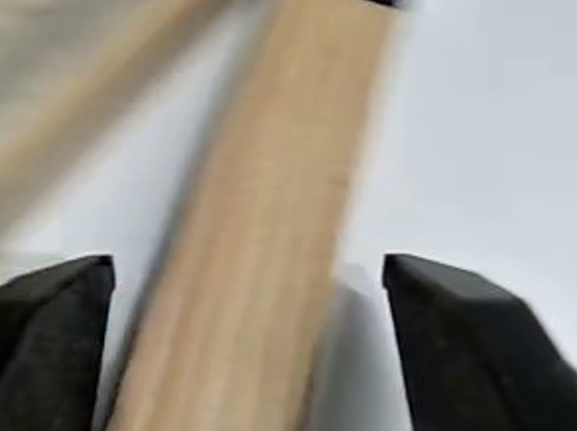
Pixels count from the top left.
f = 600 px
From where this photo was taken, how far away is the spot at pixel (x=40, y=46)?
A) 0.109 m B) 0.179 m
A)
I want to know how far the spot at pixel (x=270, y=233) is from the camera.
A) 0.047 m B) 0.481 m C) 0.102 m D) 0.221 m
C)
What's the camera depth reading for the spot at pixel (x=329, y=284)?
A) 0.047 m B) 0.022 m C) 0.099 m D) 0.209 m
C)
